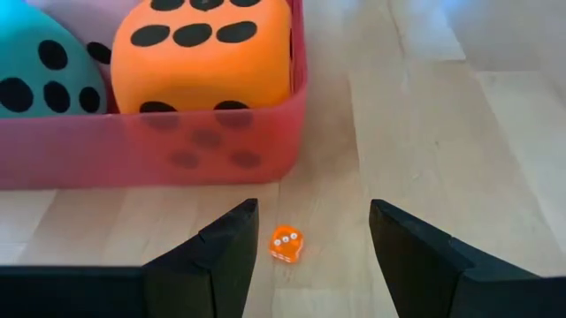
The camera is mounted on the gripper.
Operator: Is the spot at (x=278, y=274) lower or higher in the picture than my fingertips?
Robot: Lower.
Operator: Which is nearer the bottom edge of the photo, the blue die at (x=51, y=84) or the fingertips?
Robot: The fingertips.
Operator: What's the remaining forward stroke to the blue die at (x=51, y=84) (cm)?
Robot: 7
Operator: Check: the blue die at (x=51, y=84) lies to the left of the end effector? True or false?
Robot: True.
